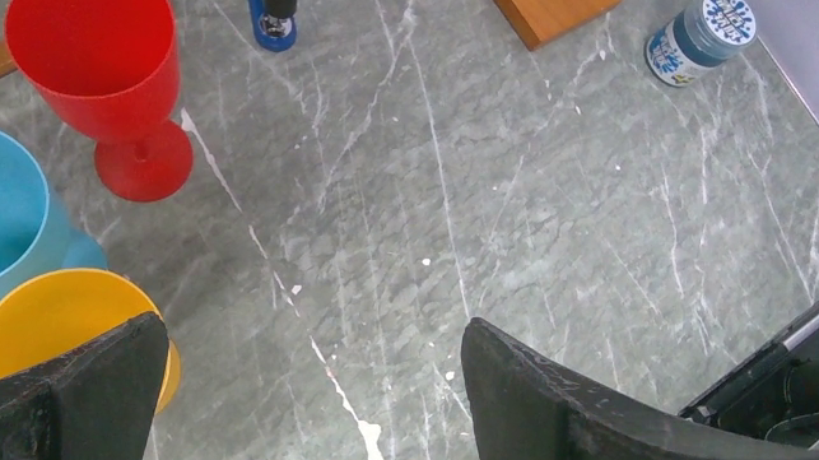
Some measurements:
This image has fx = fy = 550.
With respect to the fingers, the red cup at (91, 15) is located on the left.
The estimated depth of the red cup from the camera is 32 centimetres.
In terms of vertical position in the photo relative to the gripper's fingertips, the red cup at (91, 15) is further up.
